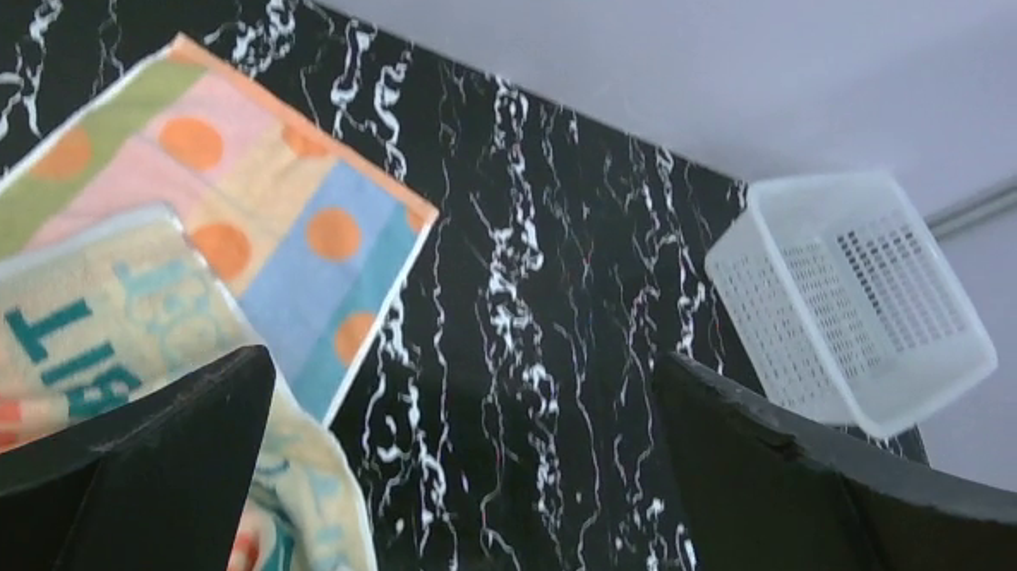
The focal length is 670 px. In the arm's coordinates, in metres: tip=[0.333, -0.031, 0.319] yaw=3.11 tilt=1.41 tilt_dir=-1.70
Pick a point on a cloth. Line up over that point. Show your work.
Cloth: pixel (309, 234)
Spot straight below the gripper: (201, 536)
Offset right in the picture ≈ 0.035 m
Offset up in the picture ≈ 0.216 m
Picture right, in the arm's axes = (cos(yaw), sin(yaw)) = (cos(3.11), sin(3.11)) = (-1.000, 0.032)
Picture up, in the arm's axes = (-sin(yaw), cos(yaw)) = (-0.032, -1.000)
Move = offset right · picture right + offset up · picture up = 0.035 · (-1.000, 0.032) + 0.216 · (-0.032, -1.000) = (-0.042, -0.215) m
Target = tip + move = (0.333, -0.031) + (-0.042, -0.215) = (0.291, -0.246) m
Distance to move = √((-0.042)² + (-0.215)²) = 0.219 m
Lined up to begin with (within 0.02 m)? 0.219 ≥ 0.02, so no
